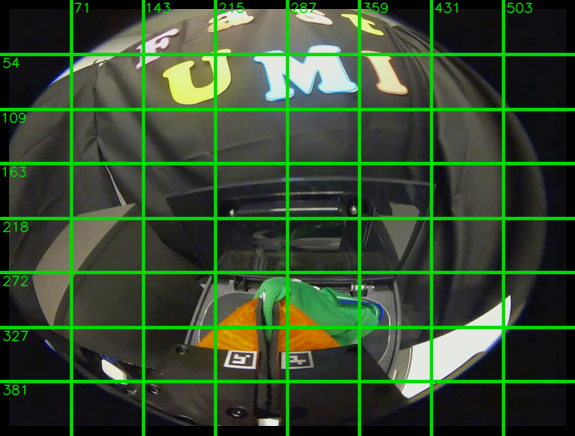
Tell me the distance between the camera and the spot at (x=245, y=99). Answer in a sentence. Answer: The range from the camera to the spot at (x=245, y=99) is 562 mm.
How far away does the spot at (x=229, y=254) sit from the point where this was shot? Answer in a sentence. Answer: The camera is separated from the spot at (x=229, y=254) by 285 mm.
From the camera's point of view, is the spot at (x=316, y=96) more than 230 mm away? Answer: yes
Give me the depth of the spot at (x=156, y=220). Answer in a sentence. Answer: The z-distance from the camera to the spot at (x=156, y=220) is 821 mm.
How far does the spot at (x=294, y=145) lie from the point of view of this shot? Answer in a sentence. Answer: Judging by eye, the spot at (x=294, y=145) is 666 mm from the camera.
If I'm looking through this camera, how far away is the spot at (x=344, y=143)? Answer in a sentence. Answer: The spot at (x=344, y=143) lies at roughly 653 mm from the camera.
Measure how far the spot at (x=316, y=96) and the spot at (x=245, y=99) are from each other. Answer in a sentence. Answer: The spot at (x=245, y=99) lies at a distance from the spot at (x=316, y=96) of about 270 mm.
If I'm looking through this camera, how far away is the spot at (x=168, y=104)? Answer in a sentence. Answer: The image puts the spot at (x=168, y=104) at a depth of 528 mm.
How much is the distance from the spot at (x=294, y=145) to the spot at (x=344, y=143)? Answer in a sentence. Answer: A straight line from the spot at (x=294, y=145) to the spot at (x=344, y=143) would be 195 mm long.
